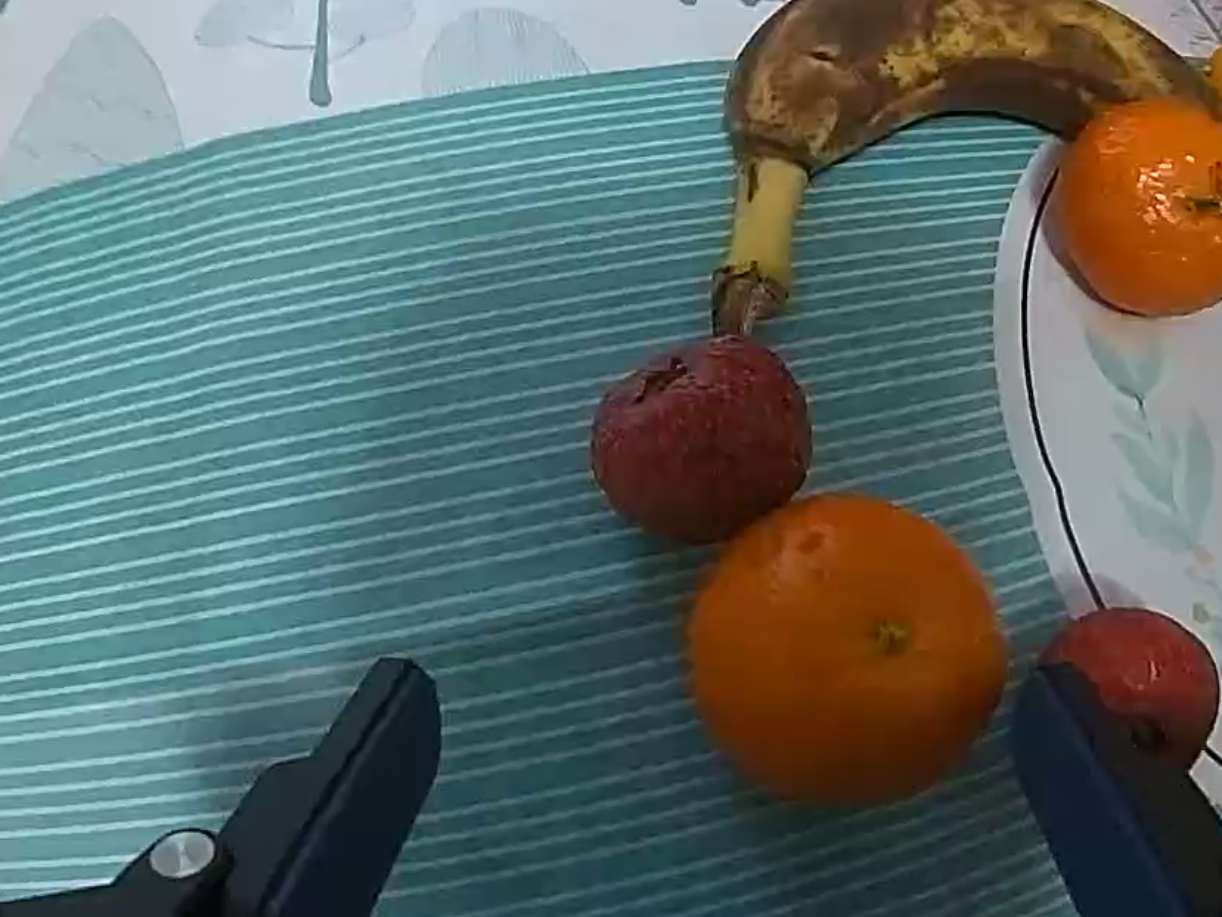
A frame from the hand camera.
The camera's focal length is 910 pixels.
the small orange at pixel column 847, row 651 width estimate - 4 cm
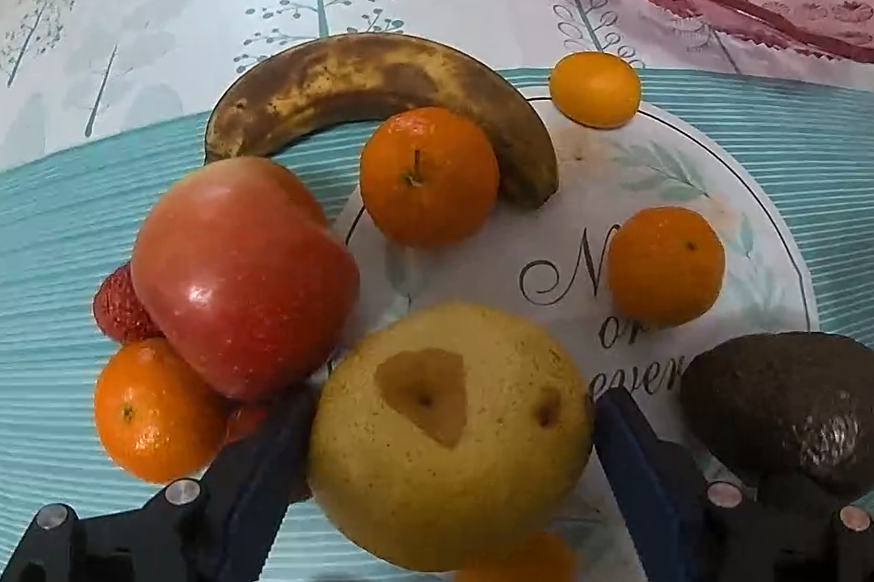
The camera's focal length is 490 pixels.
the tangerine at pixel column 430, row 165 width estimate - 4 cm
